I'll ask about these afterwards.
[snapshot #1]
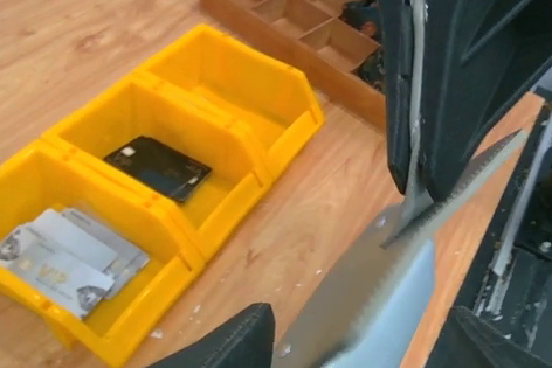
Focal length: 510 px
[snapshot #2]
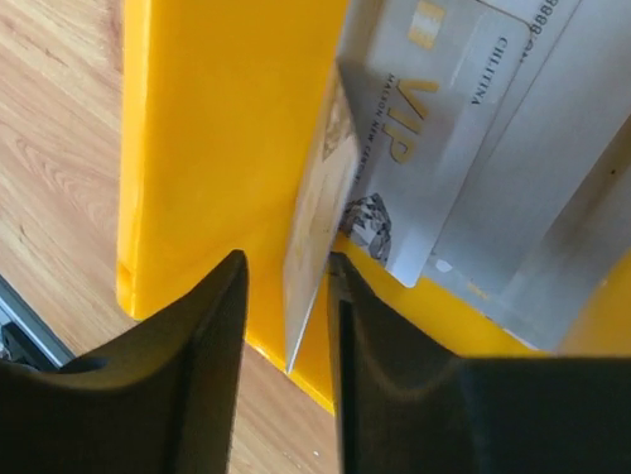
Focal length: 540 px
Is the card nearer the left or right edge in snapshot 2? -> Right
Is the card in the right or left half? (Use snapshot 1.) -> Left
